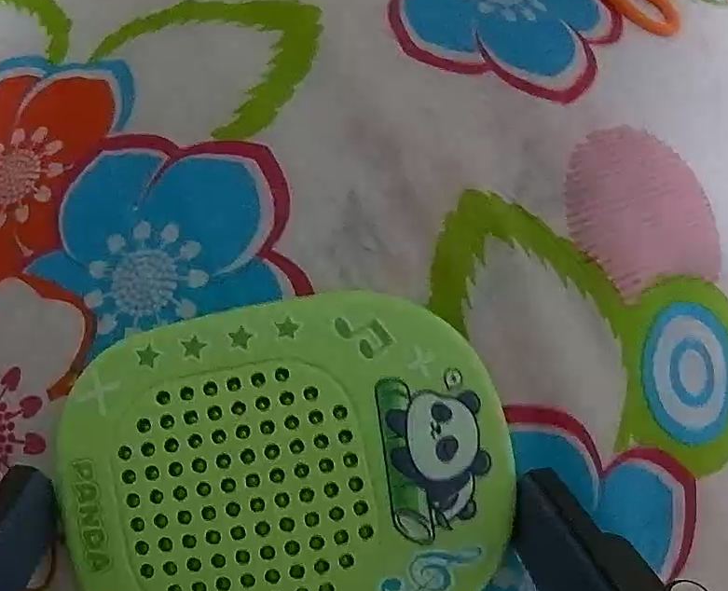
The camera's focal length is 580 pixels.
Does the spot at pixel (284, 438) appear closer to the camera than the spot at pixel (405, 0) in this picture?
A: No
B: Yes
B

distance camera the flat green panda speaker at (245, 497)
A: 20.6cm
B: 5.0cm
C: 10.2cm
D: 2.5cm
C

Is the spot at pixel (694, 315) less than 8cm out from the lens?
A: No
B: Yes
A

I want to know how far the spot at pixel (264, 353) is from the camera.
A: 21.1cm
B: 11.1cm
B

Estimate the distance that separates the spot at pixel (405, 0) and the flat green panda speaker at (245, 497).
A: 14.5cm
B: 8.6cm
A

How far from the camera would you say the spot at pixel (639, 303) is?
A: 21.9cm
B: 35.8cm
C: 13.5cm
C

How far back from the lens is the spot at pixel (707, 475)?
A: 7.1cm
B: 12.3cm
B

